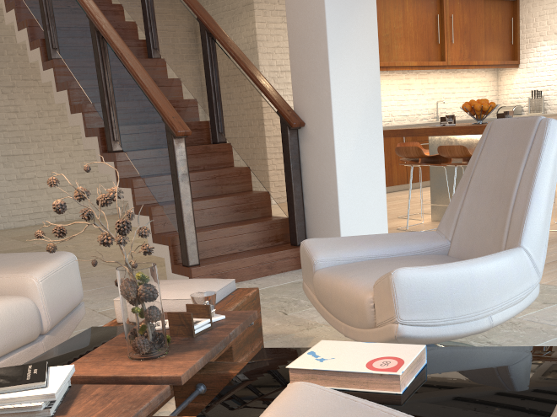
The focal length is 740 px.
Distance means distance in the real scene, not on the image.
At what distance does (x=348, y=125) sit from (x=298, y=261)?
104 cm

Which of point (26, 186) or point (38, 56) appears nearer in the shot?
point (38, 56)

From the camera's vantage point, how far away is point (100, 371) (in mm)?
2121

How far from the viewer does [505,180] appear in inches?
119

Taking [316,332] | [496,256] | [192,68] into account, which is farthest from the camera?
[192,68]

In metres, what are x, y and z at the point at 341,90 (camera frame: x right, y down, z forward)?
(0.43, -0.79, 5.10)

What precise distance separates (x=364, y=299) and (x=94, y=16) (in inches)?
148

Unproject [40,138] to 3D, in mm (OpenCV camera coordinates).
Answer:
(-3009, -854, 9843)

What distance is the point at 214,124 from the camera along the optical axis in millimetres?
6201

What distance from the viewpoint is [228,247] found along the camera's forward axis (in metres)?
5.35

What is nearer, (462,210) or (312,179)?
(462,210)

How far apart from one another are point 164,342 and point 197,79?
176 inches

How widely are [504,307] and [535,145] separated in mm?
700

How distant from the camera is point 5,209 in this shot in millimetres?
9618

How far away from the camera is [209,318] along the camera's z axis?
8.13 ft

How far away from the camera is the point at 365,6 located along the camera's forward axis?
518cm

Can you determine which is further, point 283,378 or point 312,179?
point 312,179

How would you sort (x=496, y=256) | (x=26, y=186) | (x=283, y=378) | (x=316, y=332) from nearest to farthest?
(x=283, y=378), (x=496, y=256), (x=316, y=332), (x=26, y=186)

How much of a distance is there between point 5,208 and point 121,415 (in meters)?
8.44

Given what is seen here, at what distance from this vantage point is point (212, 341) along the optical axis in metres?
2.32

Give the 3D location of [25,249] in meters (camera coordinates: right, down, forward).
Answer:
(-2.52, 0.43, 7.60)

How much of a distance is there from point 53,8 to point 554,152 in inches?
184

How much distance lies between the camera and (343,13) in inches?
200
